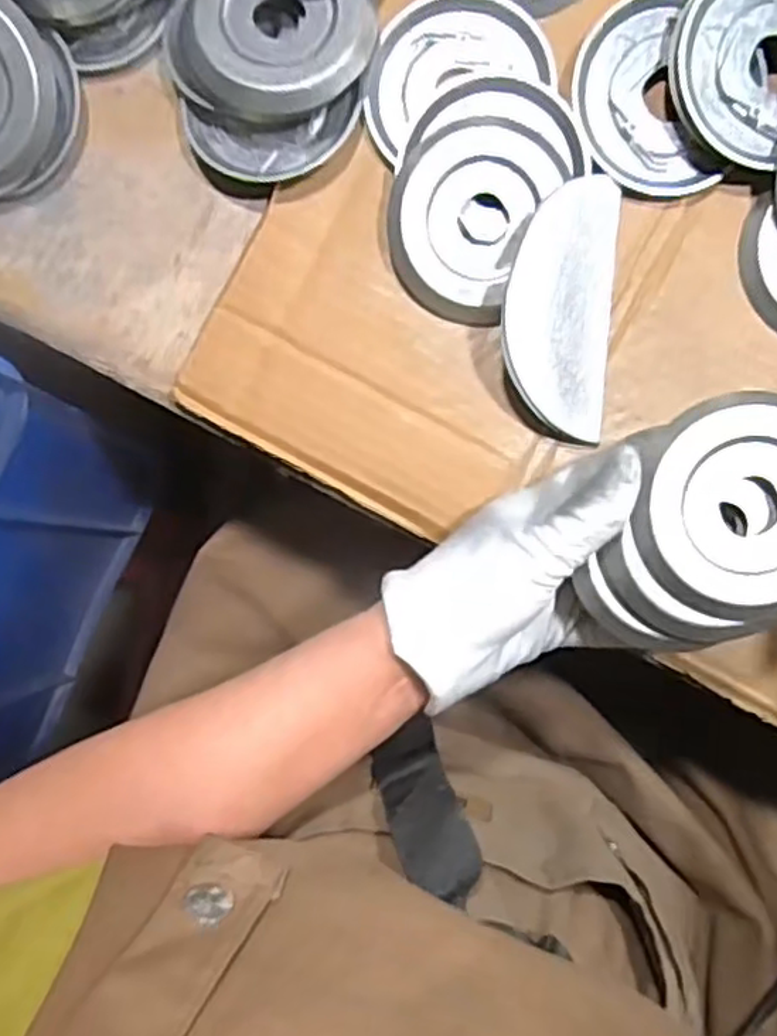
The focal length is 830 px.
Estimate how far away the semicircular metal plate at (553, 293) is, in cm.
37.5
